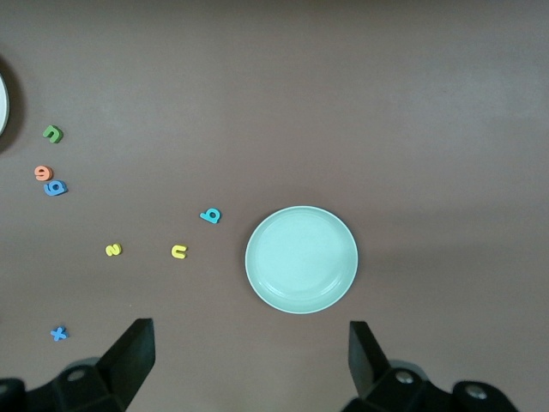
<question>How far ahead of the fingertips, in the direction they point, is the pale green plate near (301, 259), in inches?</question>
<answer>17.1</answer>
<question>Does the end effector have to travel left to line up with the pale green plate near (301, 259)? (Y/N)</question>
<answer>N.</answer>
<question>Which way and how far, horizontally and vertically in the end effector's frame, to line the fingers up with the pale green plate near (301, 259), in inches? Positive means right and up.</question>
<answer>(2.4, -3.4)</answer>
